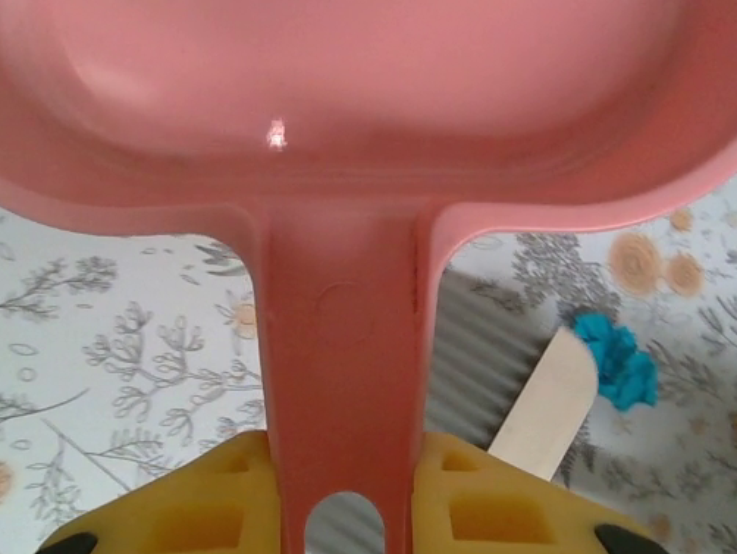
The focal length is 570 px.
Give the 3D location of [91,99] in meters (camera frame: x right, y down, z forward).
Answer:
(-0.053, -0.034, 0.105)

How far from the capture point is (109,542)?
2.46 inches

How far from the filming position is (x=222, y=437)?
276 millimetres

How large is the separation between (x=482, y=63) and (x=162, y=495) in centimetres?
9.1

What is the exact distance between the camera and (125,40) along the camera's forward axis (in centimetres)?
10.5

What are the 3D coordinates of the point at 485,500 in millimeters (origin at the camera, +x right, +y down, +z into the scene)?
(14, 28, 73)

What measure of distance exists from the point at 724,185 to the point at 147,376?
1.336 feet

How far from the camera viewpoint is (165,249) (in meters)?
0.276

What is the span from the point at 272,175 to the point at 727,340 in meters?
0.401

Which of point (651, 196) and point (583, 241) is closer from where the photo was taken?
point (651, 196)

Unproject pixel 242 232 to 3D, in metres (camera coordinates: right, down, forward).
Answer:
(-0.016, -0.006, 0.073)

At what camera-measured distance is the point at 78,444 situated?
25.3 centimetres

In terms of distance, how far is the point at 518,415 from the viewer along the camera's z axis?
282mm

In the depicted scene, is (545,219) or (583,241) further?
(583,241)

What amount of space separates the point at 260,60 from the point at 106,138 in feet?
0.108

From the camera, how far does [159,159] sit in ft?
0.348

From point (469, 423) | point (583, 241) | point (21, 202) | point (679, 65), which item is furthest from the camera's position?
point (583, 241)

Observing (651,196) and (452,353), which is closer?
(651,196)

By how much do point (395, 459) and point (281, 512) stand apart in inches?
0.68

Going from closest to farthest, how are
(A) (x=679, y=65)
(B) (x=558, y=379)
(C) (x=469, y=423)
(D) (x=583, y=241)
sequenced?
(A) (x=679, y=65)
(B) (x=558, y=379)
(C) (x=469, y=423)
(D) (x=583, y=241)

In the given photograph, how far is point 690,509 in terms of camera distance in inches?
14.66

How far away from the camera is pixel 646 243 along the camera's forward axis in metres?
0.386

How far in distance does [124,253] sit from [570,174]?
0.227m
